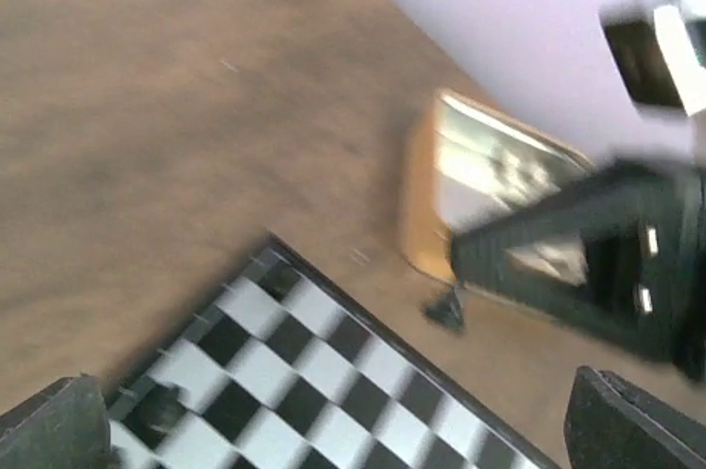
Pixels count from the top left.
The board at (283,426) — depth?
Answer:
It's about 35.9 cm away.
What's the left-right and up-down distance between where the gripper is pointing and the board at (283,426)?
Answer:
Shift 3.2 cm to the left and 20.7 cm down.
